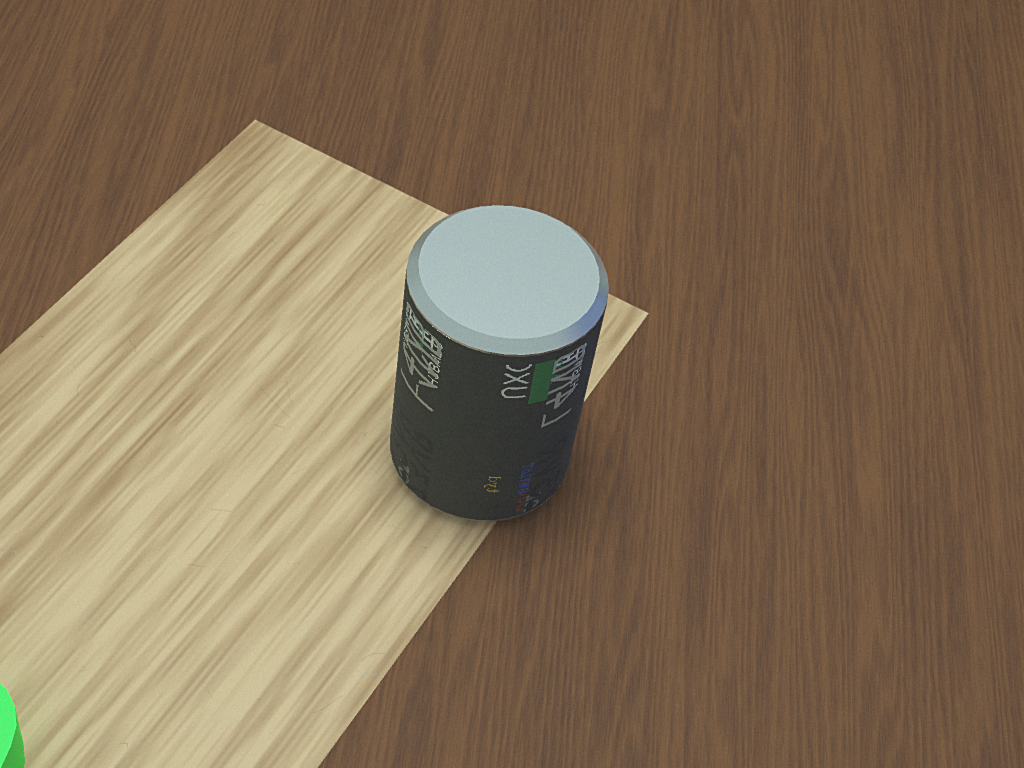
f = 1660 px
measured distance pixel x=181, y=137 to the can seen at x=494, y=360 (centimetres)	27.3
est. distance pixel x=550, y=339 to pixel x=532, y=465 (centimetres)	7.1
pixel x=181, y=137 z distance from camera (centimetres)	78.4
